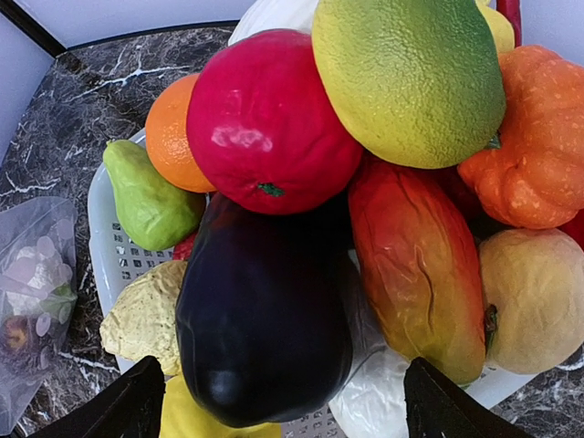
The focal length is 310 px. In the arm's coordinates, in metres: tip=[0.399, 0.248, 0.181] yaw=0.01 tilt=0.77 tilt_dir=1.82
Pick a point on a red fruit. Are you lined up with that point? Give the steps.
Red fruit: at (270, 141)
Where the gripper would land if it went straight down: (284, 377)
Offset right in the image ≈ 0.000 m
Offset up in the image ≈ 0.075 m
Image right, in the arm's axes = (cos(yaw), sin(yaw)) = (cos(0.01), sin(0.01)) = (1.000, 0.010)
Image up, in the arm's axes = (-sin(yaw), cos(yaw)) = (-0.010, 1.000)
Move = offset right × image right + offset up × image up = 0.000 × (1.000, 0.010) + 0.075 × (-0.010, 1.000) = (-0.001, 0.075) m
New position = tip + move = (0.399, 0.248) + (-0.001, 0.075) = (0.398, 0.323) m
Distance to move = √((-0.001)² + 0.075²) = 0.075 m
Lined up (within 0.02 m)? 0.075 ≥ 0.02, so no
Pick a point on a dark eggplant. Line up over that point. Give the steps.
Dark eggplant: at (265, 335)
Where the gripper would land if it went straight down: (284, 377)
Offset right in the image ≈ -0.006 m
Offset up in the image ≈ 0.014 m
Image right, in the arm's axes = (cos(yaw), sin(yaw)) = (cos(0.01), sin(0.01)) = (1.000, 0.010)
Image up, in the arm's axes = (-sin(yaw), cos(yaw)) = (-0.010, 1.000)
Move = offset right × image right + offset up × image up = -0.006 × (1.000, 0.010) + 0.014 × (-0.010, 1.000) = (-0.006, 0.014) m
New position = tip + move = (0.399, 0.248) + (-0.006, 0.014) = (0.393, 0.262) m
Distance to move = √((-0.006)² + 0.014²) = 0.015 m
Lined up before the move (within 0.02 m)? 0.015 < 0.02, so yes
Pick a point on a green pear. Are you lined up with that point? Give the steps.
Green pear: at (159, 214)
Where the gripper would land if it went straight down: (284, 377)
Offset right in the image ≈ -0.097 m
Offset up in the image ≈ 0.082 m
Image right, in the arm's axes = (cos(yaw), sin(yaw)) = (cos(0.01), sin(0.01)) = (1.000, 0.010)
Image up, in the arm's axes = (-sin(yaw), cos(yaw)) = (-0.010, 1.000)
Move = offset right × image right + offset up × image up = -0.097 × (1.000, 0.010) + 0.082 × (-0.010, 1.000) = (-0.098, 0.081) m
New position = tip + move = (0.399, 0.248) + (-0.098, 0.081) = (0.301, 0.329) m
Distance to move = √((-0.098)² + 0.081²) = 0.127 m
Lined up (within 0.02 m)? 0.127 ≥ 0.02, so no
